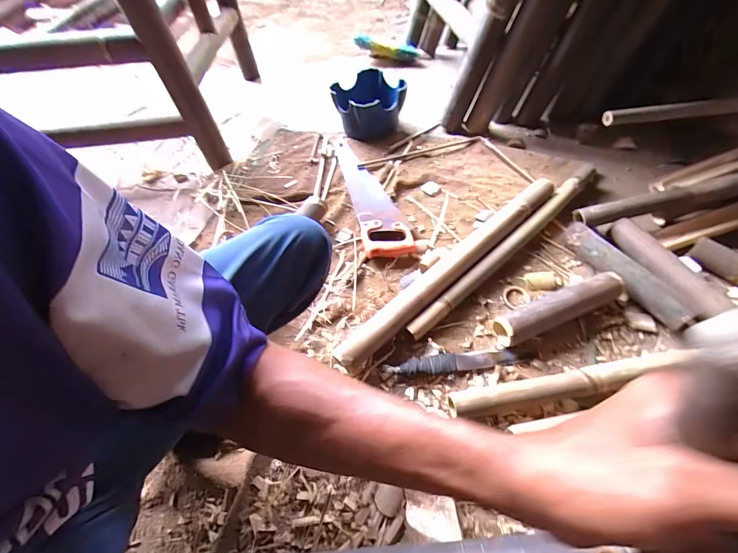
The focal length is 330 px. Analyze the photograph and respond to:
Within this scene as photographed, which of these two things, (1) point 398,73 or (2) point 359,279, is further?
(1) point 398,73

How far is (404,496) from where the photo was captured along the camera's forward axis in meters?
0.49

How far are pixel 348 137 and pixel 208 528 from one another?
3.221 feet

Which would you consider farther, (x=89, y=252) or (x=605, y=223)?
(x=605, y=223)

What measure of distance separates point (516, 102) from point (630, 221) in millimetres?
494

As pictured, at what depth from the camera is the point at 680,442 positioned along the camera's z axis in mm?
139

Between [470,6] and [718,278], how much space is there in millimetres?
966

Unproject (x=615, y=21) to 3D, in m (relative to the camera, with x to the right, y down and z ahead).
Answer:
(0.587, -0.607, 0.776)

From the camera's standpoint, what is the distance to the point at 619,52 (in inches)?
33.84

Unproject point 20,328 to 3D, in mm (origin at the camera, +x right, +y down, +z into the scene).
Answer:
(-159, 24, 148)

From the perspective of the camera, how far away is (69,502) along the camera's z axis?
0.25 metres

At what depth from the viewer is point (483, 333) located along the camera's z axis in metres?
0.64

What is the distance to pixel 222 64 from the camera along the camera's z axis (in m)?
1.71

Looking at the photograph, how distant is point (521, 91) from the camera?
3.101 ft

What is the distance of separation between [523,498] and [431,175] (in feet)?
2.73

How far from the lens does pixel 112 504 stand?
1.064ft

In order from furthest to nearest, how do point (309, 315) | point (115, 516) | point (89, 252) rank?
point (309, 315), point (115, 516), point (89, 252)

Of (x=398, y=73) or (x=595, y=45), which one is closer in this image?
(x=595, y=45)

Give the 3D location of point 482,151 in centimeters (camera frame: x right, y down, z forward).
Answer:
(32.4, -36.0, 93.5)

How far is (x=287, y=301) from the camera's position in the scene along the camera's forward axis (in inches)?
17.93

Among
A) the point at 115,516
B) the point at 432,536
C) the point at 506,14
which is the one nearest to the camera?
the point at 115,516

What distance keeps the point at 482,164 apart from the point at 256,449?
88.7cm

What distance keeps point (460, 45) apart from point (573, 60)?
650 mm
